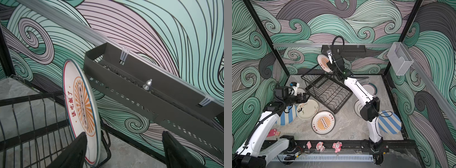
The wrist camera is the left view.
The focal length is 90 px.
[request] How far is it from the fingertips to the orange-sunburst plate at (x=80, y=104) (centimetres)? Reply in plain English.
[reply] The gap between the jaw tips and the orange-sunburst plate at (x=80, y=104) is about 14.9 cm.
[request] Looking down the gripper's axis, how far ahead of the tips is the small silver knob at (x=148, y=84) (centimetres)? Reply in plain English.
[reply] Depth-wise, along the approach, the small silver knob at (x=148, y=84) lies in front of the fingers by 13.3 cm.
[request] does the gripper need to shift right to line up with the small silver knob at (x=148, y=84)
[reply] Yes
